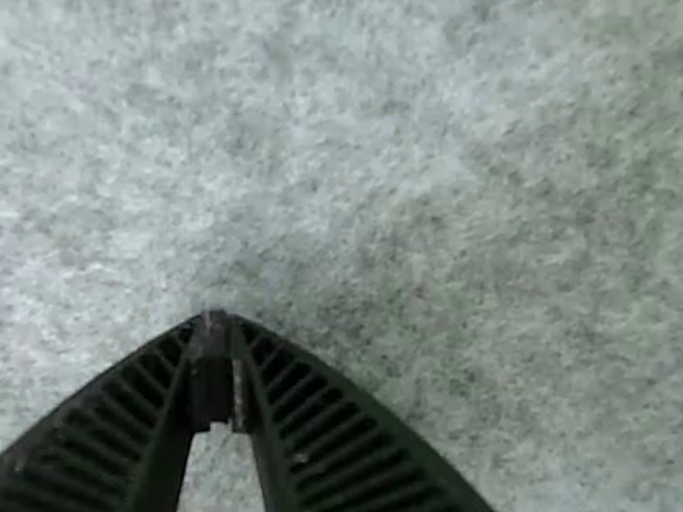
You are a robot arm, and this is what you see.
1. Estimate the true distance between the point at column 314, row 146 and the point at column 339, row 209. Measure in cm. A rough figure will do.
Best guess: 1 cm.
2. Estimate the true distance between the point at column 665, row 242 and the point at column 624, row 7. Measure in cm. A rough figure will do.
Best guess: 4 cm.
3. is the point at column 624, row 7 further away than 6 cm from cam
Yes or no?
yes
